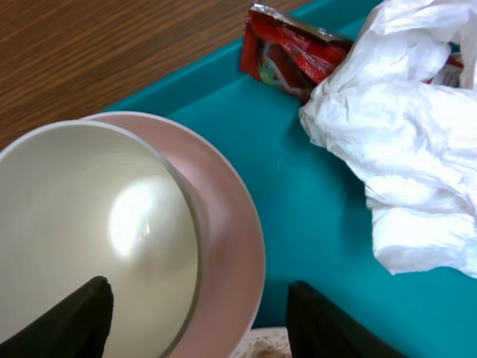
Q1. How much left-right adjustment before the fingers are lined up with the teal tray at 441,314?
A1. right by 4.6 in

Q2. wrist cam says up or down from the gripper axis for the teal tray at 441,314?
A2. down

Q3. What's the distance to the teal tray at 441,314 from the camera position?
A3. 6.1 in

